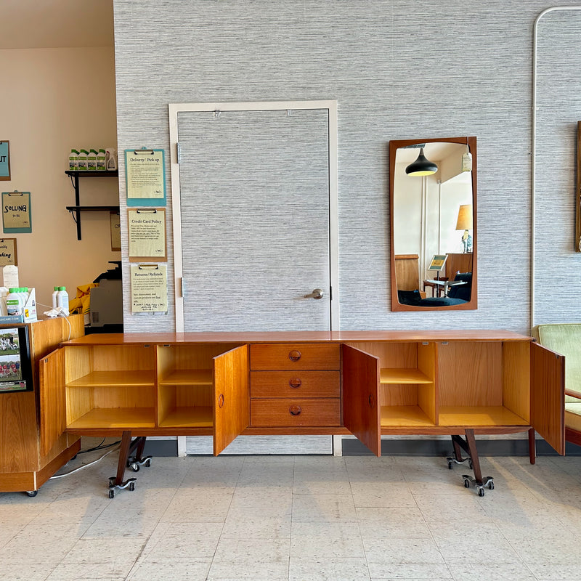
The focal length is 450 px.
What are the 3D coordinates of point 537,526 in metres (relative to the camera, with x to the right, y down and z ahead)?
(1.20, 1.14, 2.20)

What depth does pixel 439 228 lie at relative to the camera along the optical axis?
9.71ft

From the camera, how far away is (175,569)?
1.92 metres

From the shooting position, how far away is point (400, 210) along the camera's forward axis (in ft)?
9.82

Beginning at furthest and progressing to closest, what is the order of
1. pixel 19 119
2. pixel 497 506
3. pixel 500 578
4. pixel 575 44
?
pixel 19 119 → pixel 575 44 → pixel 497 506 → pixel 500 578

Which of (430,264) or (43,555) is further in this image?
(430,264)

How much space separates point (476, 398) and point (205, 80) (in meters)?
2.75

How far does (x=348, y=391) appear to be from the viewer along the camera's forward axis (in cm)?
253

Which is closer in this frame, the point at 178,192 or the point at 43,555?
the point at 43,555

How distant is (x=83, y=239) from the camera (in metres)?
4.04

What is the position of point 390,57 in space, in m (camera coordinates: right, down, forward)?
(0.66, -1.54, 2.98)

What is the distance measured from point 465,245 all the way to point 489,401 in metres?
1.04

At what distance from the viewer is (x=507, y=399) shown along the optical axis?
2.89 m

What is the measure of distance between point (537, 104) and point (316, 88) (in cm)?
145

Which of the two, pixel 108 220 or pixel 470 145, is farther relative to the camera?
pixel 108 220

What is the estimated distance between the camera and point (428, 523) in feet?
7.34

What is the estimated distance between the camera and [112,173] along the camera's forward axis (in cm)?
387

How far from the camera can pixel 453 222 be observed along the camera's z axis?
9.75 ft

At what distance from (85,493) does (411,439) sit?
207cm

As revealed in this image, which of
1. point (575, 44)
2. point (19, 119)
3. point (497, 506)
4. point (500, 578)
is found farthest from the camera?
point (19, 119)

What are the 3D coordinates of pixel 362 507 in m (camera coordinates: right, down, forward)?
(0.38, 1.15, 2.40)

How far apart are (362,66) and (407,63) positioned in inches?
11.8

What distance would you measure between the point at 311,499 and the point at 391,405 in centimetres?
85
